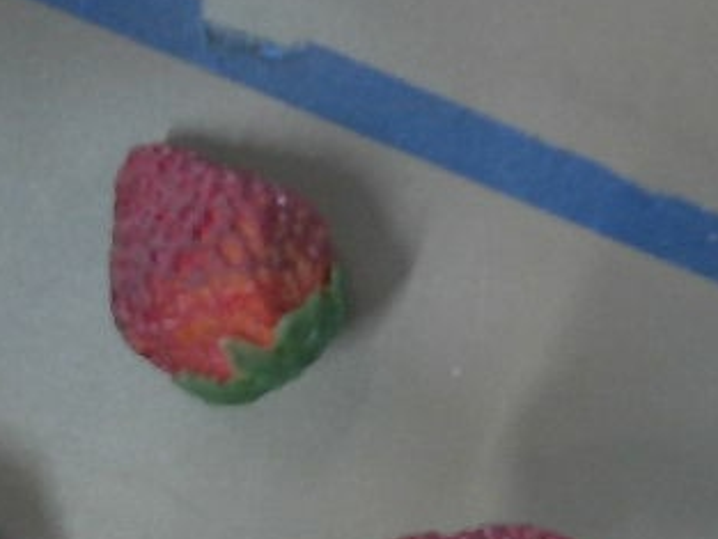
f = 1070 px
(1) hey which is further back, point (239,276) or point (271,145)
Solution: Point (271,145)
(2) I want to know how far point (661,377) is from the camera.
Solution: About 16.6 cm
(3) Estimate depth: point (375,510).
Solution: About 17.9 cm
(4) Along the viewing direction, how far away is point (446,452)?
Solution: About 17.5 cm
